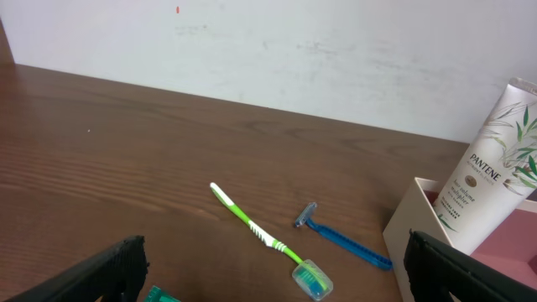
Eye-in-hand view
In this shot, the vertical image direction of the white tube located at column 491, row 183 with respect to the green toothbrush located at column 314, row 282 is up.
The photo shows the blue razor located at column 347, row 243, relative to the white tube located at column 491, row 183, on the left.
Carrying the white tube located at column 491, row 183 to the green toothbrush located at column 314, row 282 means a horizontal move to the left in the frame.
